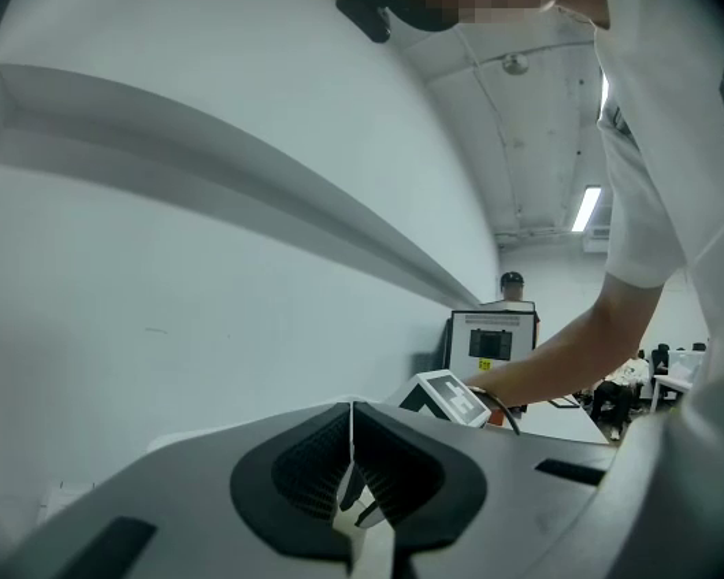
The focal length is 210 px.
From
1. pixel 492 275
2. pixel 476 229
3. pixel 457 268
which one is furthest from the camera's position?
pixel 492 275

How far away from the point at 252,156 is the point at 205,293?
351 millimetres

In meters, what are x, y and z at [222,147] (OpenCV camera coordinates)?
(-0.322, -0.338, 0.371)

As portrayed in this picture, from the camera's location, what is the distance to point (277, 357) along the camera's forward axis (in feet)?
1.835

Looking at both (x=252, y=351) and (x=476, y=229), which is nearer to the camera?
(x=252, y=351)

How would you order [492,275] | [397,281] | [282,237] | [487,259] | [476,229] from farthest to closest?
[492,275] > [487,259] > [476,229] > [397,281] > [282,237]

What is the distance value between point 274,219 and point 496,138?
2.500 meters

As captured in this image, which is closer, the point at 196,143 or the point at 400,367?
the point at 196,143

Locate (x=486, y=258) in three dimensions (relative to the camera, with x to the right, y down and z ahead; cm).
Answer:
(163.7, -42.2, 248.9)

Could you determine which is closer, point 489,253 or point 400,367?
point 400,367

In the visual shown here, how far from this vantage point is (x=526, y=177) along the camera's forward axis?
222.7 cm

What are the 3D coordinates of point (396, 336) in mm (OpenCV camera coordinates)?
(178, 240, 1044)

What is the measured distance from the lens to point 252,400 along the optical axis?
0.493 m

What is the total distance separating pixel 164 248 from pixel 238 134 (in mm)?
299

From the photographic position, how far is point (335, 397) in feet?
2.380

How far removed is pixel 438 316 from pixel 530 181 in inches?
102.54

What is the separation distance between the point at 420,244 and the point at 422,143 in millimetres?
662

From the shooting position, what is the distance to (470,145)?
1.909 meters

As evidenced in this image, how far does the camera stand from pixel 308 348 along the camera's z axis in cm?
64.5

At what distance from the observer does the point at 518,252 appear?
378.9 centimetres

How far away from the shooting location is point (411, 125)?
0.949 metres

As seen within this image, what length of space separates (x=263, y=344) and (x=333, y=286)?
310 millimetres

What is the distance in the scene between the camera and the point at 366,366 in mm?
861
